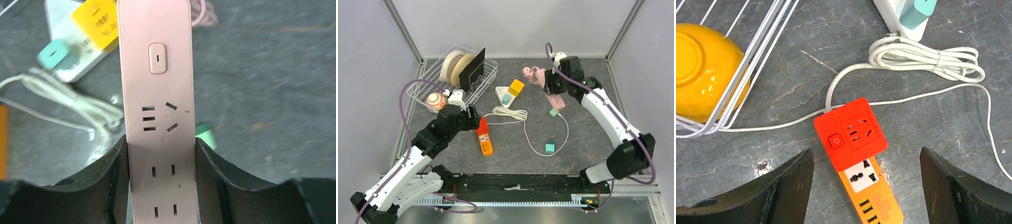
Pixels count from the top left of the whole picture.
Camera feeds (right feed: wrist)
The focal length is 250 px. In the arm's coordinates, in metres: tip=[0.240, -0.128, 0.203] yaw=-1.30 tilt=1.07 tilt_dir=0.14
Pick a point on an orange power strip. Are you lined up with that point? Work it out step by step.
Orange power strip: at (881, 204)
Going straight down, the gripper lands at: (843, 161)
Gap right in the picture ≈ 0.054 m
Gap up in the picture ≈ -0.050 m
Picture right, in the arm's axes = (cos(yaw), sin(yaw)) = (cos(-1.30), sin(-1.30)) = (0.267, -0.964)
Picture up, in the arm's axes = (-sin(yaw), cos(yaw)) = (0.964, 0.267)
Move = gap right × picture right + gap up × picture up = 0.054 × (0.267, -0.964) + (-0.050) × (0.964, 0.267) = (-0.034, -0.065) m
Goal = tip + move = (0.240, -0.128) + (-0.034, -0.065) = (0.206, -0.193) m
Length of the move = √((-0.034)² + (-0.065)²) = 0.073 m
Lined up (within 0.02 m)? 0.073 ≥ 0.02, so no
